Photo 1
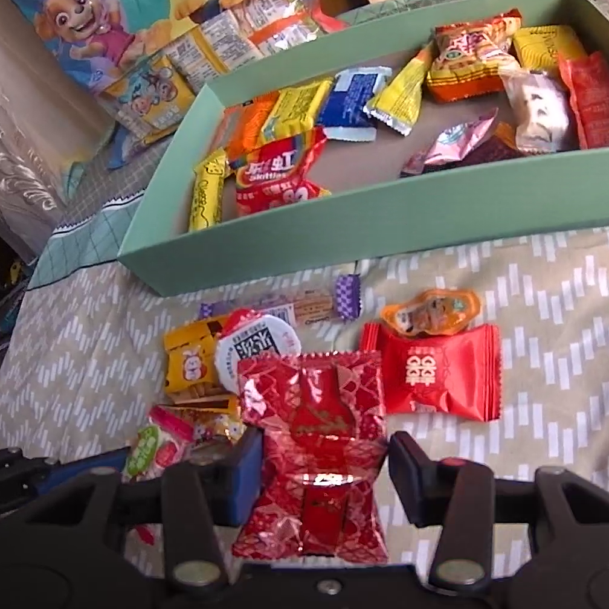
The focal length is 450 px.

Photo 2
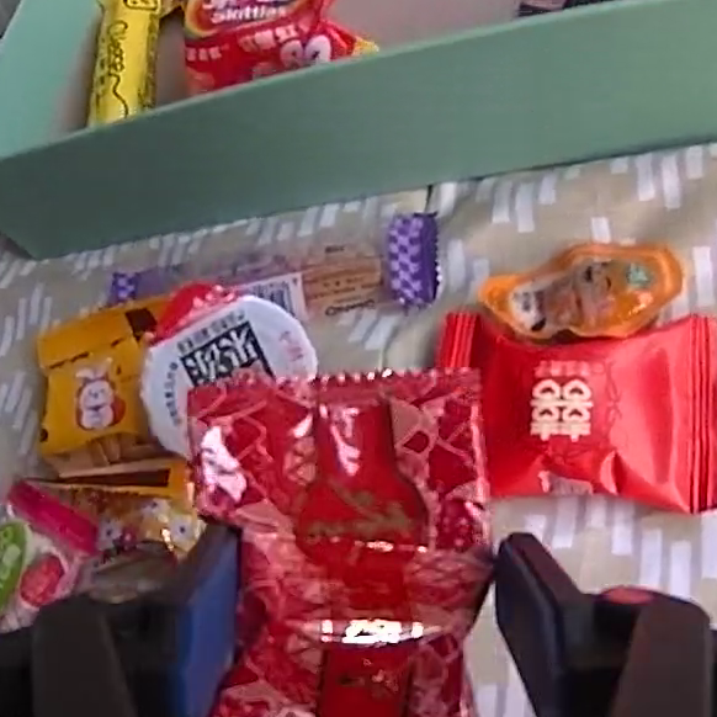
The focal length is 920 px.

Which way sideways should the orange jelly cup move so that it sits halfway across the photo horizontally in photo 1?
Left
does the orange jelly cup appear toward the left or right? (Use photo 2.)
Right
